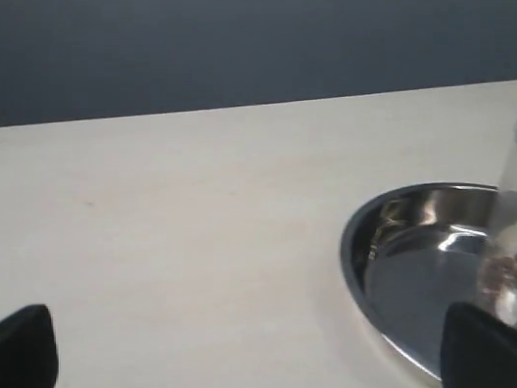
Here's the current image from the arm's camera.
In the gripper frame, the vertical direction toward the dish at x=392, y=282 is down.
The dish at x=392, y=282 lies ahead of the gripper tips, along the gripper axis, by 23 cm.
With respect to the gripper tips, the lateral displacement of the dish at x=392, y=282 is 11 cm to the right.
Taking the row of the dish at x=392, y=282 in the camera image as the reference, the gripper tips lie below it.
